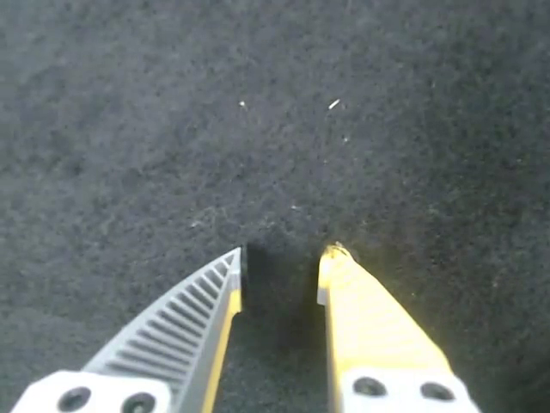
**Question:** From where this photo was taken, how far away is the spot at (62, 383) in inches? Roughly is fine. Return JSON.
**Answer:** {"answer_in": 3}

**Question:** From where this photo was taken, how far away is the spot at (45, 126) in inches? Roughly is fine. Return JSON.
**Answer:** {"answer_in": 4}

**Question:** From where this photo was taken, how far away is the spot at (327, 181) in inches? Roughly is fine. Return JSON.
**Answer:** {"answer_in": 5}

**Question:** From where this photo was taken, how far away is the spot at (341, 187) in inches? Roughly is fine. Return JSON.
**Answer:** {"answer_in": 5}

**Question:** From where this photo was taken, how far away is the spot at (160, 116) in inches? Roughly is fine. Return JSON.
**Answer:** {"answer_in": 4}

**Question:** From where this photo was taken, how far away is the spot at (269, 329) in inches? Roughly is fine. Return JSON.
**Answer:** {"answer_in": 5}

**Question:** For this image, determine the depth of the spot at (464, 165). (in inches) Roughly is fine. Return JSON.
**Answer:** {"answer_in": 4}

